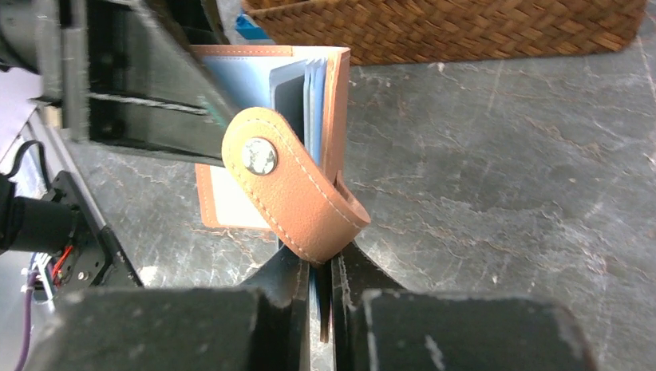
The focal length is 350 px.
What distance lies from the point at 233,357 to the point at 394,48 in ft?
0.876

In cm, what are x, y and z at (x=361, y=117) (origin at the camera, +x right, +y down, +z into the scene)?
(2.7, -5.6, 28.7)

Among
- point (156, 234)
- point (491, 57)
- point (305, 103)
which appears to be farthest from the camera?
point (156, 234)

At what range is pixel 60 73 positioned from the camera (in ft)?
0.468

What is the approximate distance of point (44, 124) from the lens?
570 mm

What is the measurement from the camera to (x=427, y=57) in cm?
26.0

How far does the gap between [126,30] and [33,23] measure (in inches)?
1.95

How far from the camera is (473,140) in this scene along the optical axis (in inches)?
9.43

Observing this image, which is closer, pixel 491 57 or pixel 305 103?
pixel 305 103

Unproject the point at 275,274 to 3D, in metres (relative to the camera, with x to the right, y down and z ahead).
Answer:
(-0.013, 0.022, 0.087)

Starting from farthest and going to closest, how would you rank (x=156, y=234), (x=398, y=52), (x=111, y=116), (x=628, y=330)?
(x=156, y=234)
(x=398, y=52)
(x=628, y=330)
(x=111, y=116)

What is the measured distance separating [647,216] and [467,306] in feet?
0.727

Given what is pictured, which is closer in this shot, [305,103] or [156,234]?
[305,103]

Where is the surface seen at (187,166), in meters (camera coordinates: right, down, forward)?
(-0.153, -0.021, 0.374)

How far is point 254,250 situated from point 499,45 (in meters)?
0.245

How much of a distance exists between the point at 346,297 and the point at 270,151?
3.8cm

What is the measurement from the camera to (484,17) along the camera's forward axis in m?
0.208

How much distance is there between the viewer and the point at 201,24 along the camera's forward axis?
0.595 ft

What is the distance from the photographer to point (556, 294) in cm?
19.6

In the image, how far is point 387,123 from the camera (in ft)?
0.899

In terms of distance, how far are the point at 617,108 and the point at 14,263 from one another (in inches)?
27.97

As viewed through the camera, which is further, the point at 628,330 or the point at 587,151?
the point at 587,151

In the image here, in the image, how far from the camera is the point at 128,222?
39.7 cm
